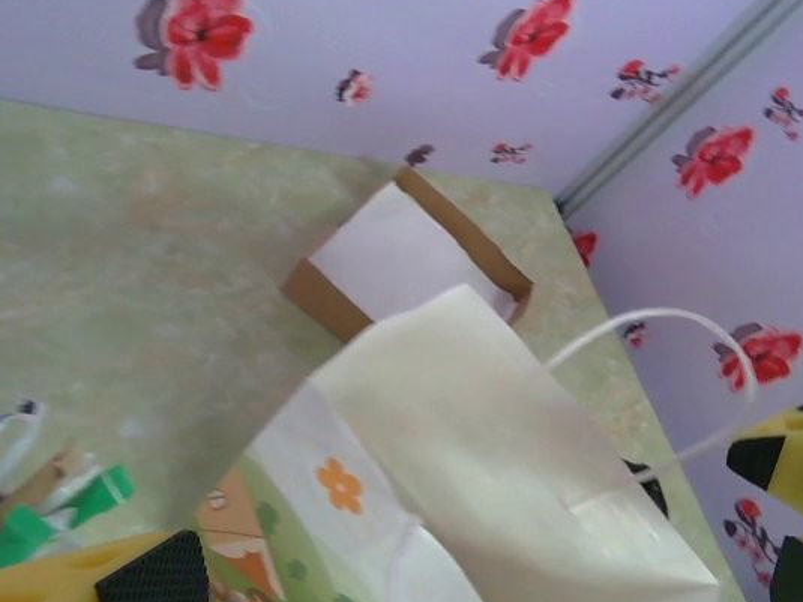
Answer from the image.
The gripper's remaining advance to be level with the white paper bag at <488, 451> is 21.2 centimetres.
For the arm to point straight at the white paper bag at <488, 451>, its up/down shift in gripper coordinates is 16.0 centimetres down.
